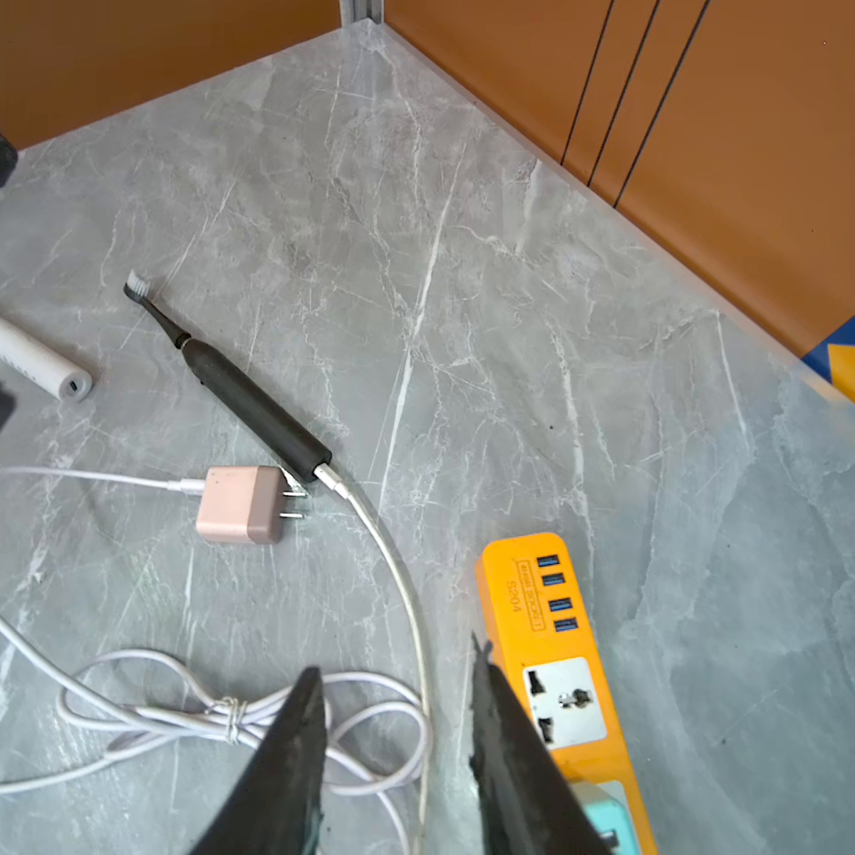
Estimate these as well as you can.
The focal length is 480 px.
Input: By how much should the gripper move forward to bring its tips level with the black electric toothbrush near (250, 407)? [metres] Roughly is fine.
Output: Approx. 0.23 m.
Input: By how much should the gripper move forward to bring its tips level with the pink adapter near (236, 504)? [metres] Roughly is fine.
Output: Approx. 0.17 m.
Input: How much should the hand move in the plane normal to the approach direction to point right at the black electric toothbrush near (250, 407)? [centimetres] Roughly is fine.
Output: It's 10 cm left and 5 cm down.
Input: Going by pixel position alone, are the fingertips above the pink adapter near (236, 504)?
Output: No.
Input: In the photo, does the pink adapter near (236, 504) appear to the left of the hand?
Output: Yes
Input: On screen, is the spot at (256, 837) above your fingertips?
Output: No.
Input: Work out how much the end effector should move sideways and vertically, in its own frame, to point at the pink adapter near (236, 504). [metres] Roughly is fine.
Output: Go 0.10 m left and 0.08 m down.
